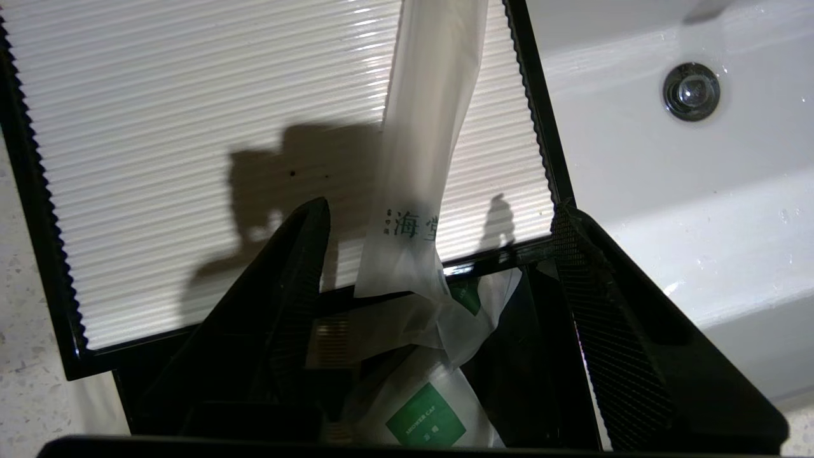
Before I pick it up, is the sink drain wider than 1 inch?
Yes

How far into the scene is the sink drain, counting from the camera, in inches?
15.7 inches

